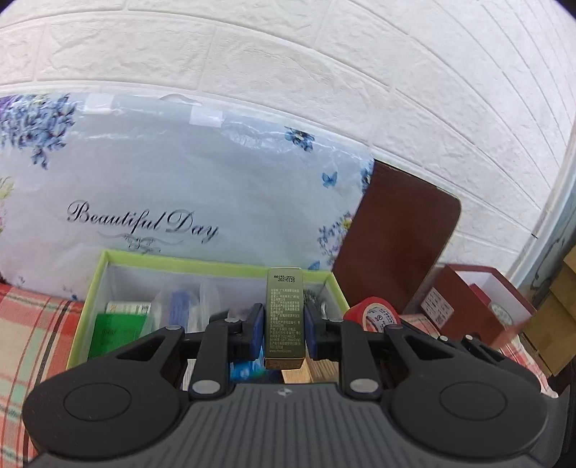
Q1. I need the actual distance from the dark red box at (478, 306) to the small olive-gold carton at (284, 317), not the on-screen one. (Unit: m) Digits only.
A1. 0.406

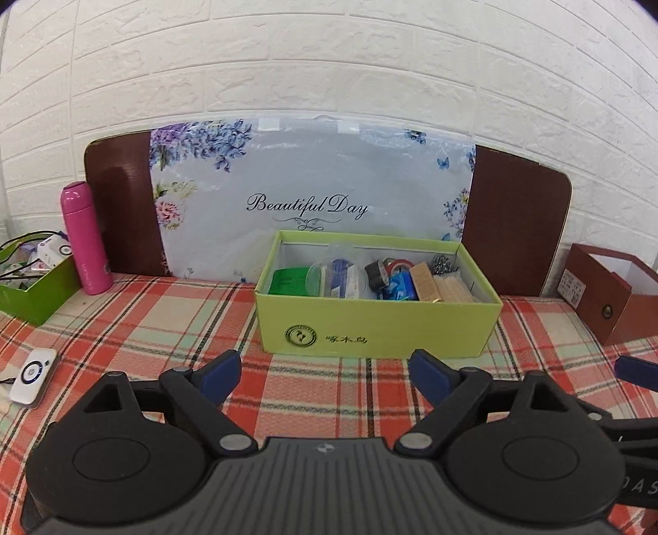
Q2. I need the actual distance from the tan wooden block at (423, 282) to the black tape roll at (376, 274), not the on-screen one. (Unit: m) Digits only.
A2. 0.057

